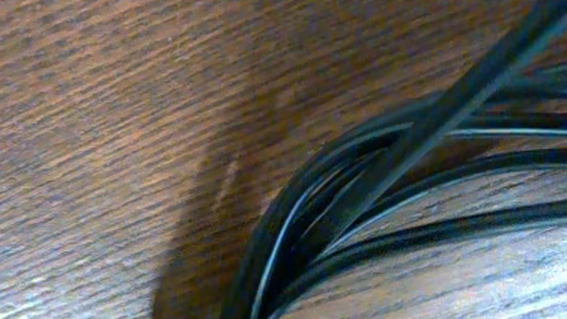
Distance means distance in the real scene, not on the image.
Input: I'd like to know the distance between pixel (194, 307) and pixel (149, 6).
Output: around 5.7 cm
Input: Not the pixel distance, the real one: how far is pixel (254, 131) from pixel (325, 140)?
Output: around 1.3 cm
Input: Pixel (476, 240) is how far from the camera?
Output: around 9.6 cm
Input: please estimate depth for pixel (149, 6)
Output: around 8.3 cm
Input: More than 4 cm between the camera and pixel (121, 173)? Reply YES or NO.
Output: YES
Input: Distance, pixel (121, 173) to pixel (476, 240)?
Output: around 6.7 cm
Input: Depth reading at pixel (325, 140)?
Output: around 9.0 cm
